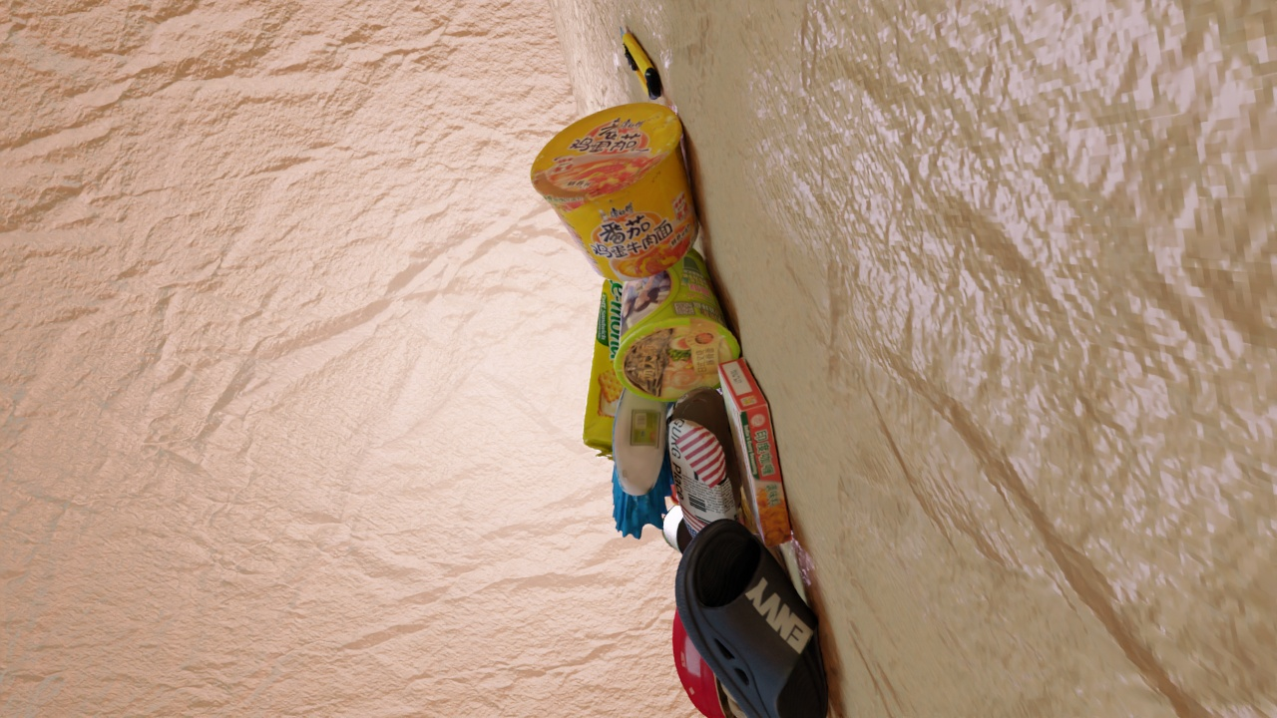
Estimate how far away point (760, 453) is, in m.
0.793
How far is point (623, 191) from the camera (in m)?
0.761
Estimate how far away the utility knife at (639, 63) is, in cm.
90.6
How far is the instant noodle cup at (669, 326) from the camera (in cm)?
84.5
